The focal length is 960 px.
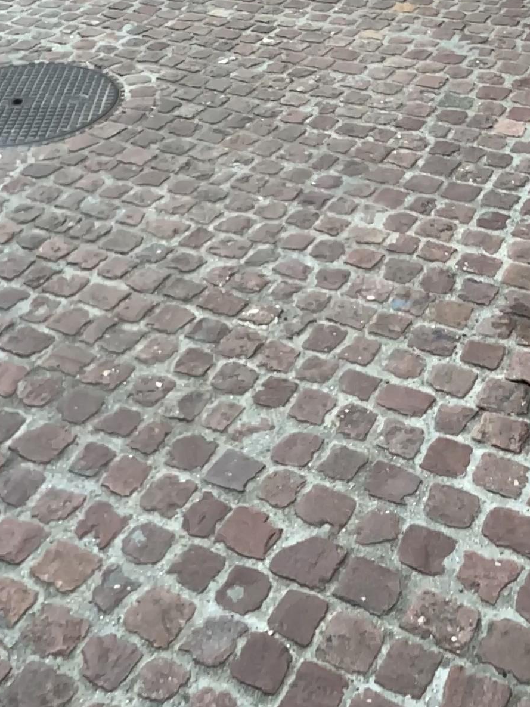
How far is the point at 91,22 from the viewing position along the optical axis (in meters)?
3.83

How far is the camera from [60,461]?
191cm

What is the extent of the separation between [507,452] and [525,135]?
139cm

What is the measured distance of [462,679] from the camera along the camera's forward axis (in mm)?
1506

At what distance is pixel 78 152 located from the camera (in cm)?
293

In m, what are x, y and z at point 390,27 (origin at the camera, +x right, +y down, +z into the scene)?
(0.49, -1.26, 3.65)

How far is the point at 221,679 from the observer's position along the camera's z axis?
1.52 metres

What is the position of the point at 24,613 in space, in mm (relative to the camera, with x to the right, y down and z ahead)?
(-401, 431, 1628)

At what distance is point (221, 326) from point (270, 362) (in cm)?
17

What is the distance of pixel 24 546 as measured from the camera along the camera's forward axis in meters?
1.74

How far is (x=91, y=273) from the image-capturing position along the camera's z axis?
2.40m

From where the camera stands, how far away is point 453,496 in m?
1.79

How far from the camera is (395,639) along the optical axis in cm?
156

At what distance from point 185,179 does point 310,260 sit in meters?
0.56

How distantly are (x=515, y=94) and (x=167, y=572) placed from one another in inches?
85.2

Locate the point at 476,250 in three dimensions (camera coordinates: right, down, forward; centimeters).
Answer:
(54, -26, 242)

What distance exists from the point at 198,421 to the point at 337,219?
84 centimetres
